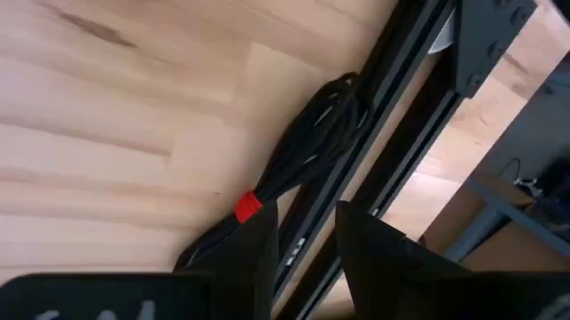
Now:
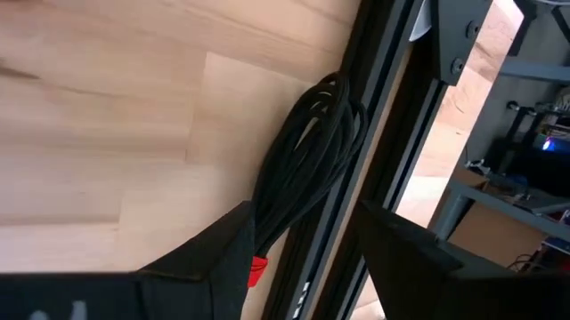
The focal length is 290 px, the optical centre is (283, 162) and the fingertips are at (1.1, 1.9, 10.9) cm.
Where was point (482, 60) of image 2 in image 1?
[517, 77]
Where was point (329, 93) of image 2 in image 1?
[344, 89]
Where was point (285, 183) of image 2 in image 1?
[297, 153]
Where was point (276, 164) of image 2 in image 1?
[293, 136]
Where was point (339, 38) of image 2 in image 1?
[366, 41]
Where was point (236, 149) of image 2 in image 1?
[264, 119]
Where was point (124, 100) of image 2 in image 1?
[189, 69]
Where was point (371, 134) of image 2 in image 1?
[379, 128]
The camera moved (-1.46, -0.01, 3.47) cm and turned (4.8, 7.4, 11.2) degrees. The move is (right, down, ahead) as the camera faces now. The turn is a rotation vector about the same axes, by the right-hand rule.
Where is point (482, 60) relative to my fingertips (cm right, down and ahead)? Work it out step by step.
In image 1: (517, 77)
Lens distortion: small
Without the rotation = (517, 77) rotated by (-4.8, -7.4, -11.2) degrees = (440, 73)
Parallax in x = 440 - 482 = -42 px
Pixels from centre = 440 - 283 = 157 px
Depth = (focal length * move right - pixels from centre * move ahead) / parallax = (290 * (-1.46) - 157 * 3.47) / (-42) = (-423.4 - 544.79) / (-42) = -968.19 / (-42) = 23.1 cm
Right of the camera ≈ 16.1 cm
Down from the camera ≈ -8.2 cm
Offset = (right, down, depth) - fingertips = (16.1, -8.2, 23.1) - (1.1, 1.9, 10.9) = (15.0, -10.1, 12.2) cm
Between the fingers? no
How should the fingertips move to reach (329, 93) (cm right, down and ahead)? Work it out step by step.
In image 1: (344, 89)
Lens distortion: small
Without the rotation = (344, 89) rotated by (-4.8, -7.4, -11.2) degrees = (293, 109)
Parallax in x = 293 - 329 = -36 px
Pixels from centre = 293 - 283 = 10 px
Depth = (focal length * move right - pixels from centre * move ahead) / parallax = (290 * (-1.46) - 10 * 3.47) / (-36) = (-423.4 - 34.7) / (-36) = -458.1 / (-36) = 12.7 cm
Right of the camera = (x - centre x) * depth / focal length = (329 - 283) * 12.7 / 290 = 2.0 cm
Down from the camera = (y - centre y) * depth / focal length = (93 - 162) * 12.7 / 290 = -3.0 cm
Offset = (right, down, depth) - fingertips = (2.0, -3.0, 12.7) - (1.1, 1.9, 10.9) = (0.9, -4.9, 1.8) cm
Between the fingers? no
